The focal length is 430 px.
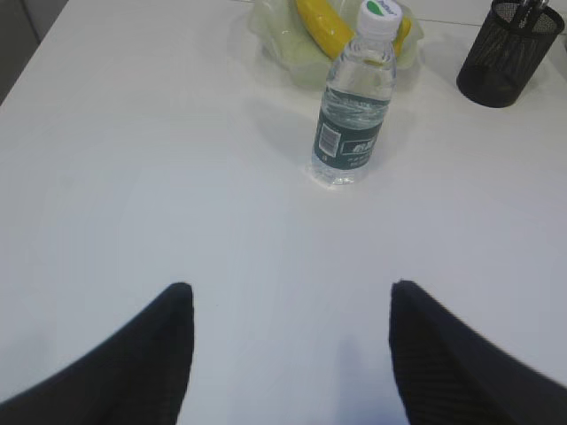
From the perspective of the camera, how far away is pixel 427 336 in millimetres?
92

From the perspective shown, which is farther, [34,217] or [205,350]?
[34,217]

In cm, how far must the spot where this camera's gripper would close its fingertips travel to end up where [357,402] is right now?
24.0

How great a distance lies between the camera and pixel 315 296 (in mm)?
372

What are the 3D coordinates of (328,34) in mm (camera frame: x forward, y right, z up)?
(560, 57, 210)

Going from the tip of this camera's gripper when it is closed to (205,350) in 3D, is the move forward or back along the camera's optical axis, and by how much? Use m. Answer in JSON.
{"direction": "forward", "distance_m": 0.215}

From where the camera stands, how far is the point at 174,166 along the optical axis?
0.446 m

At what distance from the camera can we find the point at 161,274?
37.1cm

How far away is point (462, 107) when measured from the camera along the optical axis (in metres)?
0.549

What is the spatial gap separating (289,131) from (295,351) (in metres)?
0.248

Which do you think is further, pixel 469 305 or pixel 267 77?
pixel 267 77

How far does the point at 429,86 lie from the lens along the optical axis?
0.569m

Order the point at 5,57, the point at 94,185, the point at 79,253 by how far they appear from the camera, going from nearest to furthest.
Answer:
the point at 79,253 → the point at 94,185 → the point at 5,57

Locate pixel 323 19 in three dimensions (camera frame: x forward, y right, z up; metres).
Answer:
(0.561, 0.051, 0.228)

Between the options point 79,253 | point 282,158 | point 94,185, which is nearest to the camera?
point 79,253

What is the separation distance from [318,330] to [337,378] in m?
0.038

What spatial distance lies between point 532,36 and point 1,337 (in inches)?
22.92

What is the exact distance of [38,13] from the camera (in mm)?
1344

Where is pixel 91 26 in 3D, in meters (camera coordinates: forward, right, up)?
(0.582, -0.254, 0.228)

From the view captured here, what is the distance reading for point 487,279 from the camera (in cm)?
39.9

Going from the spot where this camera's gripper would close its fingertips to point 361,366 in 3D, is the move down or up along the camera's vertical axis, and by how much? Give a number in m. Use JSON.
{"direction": "down", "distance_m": 0.099}

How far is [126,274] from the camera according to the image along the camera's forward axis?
1.208 ft

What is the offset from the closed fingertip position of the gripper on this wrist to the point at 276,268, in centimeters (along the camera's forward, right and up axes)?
(26.4, -0.8, -3.1)

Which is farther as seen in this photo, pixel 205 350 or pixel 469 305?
pixel 469 305

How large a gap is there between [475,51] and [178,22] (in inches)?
15.42

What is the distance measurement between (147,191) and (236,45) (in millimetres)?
265

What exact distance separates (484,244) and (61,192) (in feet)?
1.328
